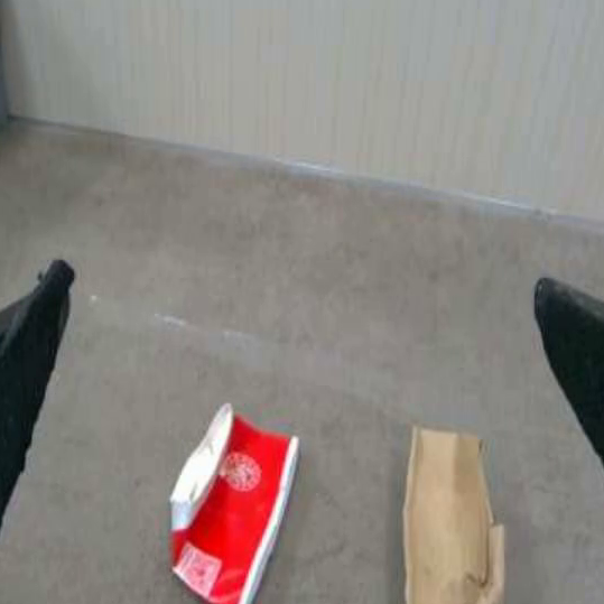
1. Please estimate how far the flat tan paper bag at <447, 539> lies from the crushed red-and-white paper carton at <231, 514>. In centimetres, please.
19.0cm.
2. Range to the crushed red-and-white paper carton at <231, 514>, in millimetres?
503mm.
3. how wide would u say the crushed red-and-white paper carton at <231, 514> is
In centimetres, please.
10.4cm.
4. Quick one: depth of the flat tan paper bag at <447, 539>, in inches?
18.5in.
